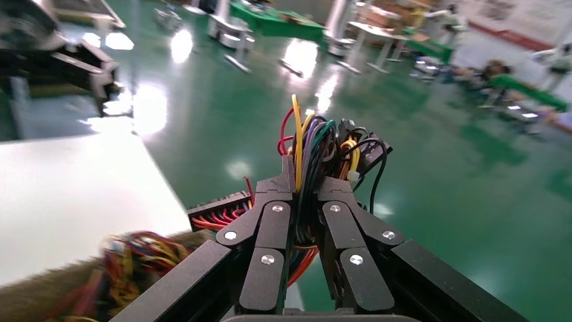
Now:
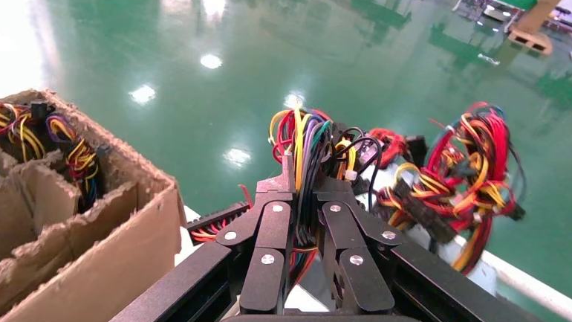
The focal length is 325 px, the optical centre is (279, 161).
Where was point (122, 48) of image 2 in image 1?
[238, 136]
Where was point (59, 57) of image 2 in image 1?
[187, 134]
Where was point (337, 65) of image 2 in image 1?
[436, 190]
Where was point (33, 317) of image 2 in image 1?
out of view
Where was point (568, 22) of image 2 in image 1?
out of view
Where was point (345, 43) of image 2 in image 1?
[447, 168]
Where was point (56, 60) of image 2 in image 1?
[184, 136]
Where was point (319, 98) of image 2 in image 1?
[412, 222]
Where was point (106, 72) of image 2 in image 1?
[220, 154]
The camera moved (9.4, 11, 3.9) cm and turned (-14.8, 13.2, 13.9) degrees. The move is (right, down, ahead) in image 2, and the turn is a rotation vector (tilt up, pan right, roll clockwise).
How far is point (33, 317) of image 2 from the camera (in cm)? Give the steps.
Match in image 1: out of view, so can't triangulate
Depth by eye ≈ 26.6 cm
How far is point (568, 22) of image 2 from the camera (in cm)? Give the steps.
Match in image 1: out of view, so can't triangulate
Depth by eye ≈ 470.3 cm
